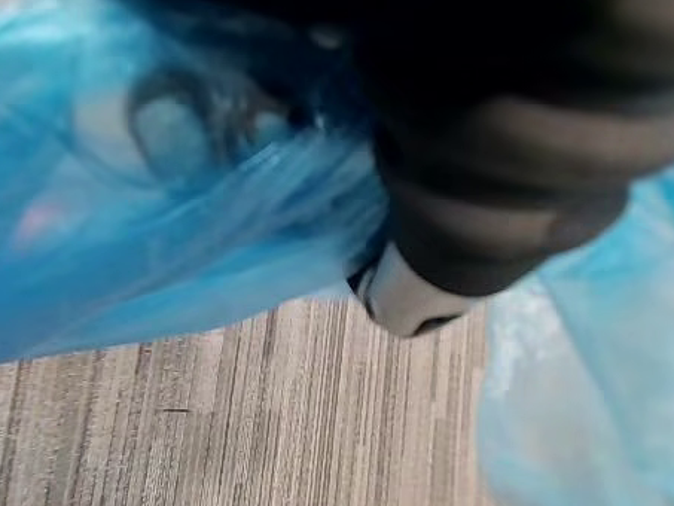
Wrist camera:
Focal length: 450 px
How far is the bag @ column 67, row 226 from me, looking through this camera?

8.4 cm

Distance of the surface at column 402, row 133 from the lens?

6.3 cm

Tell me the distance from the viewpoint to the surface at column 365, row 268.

10.1 cm

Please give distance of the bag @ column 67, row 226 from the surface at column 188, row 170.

2.6 cm

